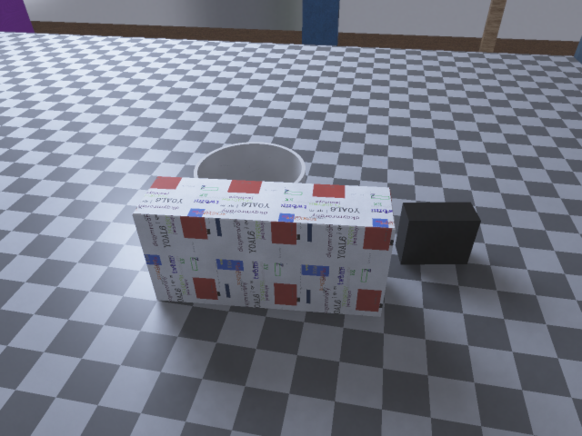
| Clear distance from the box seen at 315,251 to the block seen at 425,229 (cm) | 2.5 |
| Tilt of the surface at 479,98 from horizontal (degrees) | 0 |
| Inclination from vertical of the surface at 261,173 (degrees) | 7 |
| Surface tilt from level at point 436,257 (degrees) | 90 |
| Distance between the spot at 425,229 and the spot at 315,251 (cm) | 11.8 |
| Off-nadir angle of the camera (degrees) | 53 |
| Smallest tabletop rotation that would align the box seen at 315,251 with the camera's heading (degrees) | 83 |
